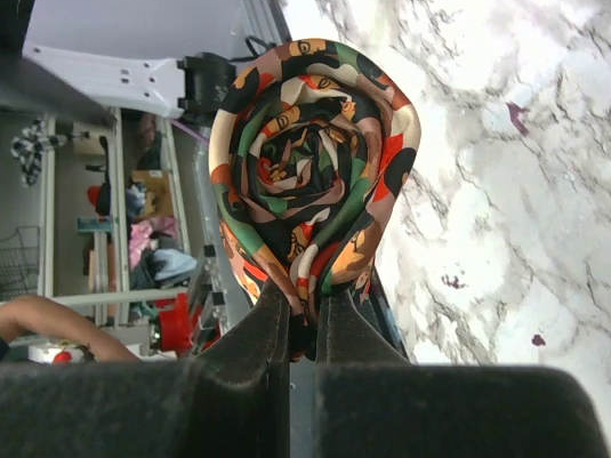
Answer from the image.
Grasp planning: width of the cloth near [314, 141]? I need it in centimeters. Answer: approximately 5.2 centimeters
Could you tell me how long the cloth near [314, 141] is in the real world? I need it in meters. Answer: approximately 0.073 meters
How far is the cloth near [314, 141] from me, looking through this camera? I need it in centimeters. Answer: approximately 14.0 centimeters
